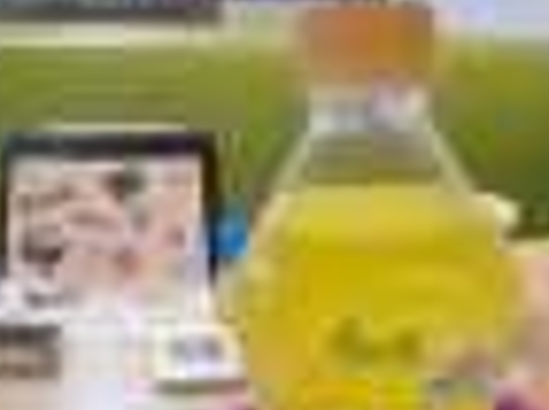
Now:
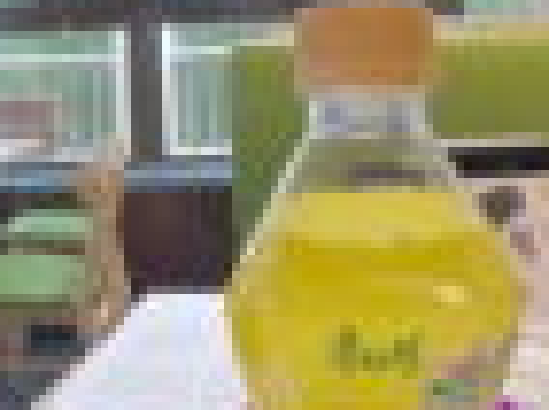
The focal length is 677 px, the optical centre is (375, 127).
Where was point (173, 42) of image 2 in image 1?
out of view
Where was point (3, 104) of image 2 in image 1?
out of view
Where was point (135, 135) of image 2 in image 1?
out of view
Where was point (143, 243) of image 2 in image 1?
out of view
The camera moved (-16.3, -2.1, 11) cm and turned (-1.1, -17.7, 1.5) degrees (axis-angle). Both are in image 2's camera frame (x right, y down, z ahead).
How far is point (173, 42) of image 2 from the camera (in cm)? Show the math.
In image 1: out of view, so can't triangulate
Depth by eye: about 292.2 cm
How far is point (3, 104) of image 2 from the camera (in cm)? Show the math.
In image 1: out of view, so can't triangulate
Depth by eye: about 279.9 cm
